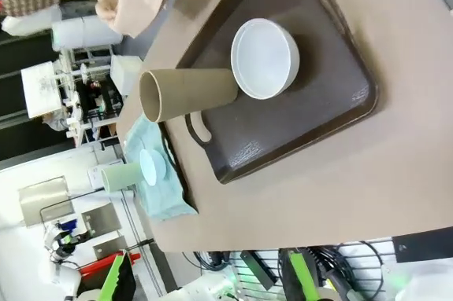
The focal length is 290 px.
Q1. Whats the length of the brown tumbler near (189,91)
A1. 0.17 m.

